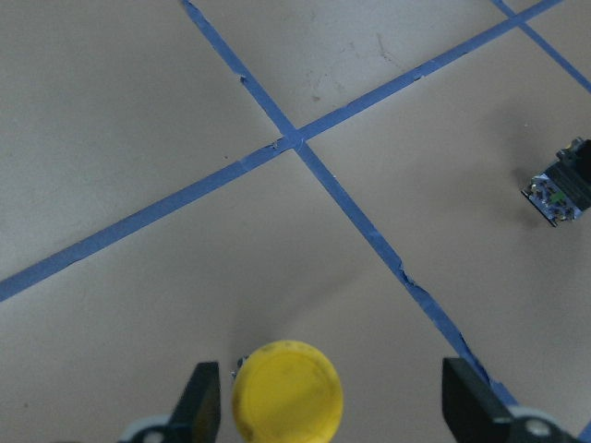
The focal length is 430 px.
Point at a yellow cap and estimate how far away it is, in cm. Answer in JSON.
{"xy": [288, 392], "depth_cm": 15.4}
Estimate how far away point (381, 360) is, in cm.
23.4
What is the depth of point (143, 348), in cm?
21.9
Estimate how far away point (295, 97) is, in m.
0.299
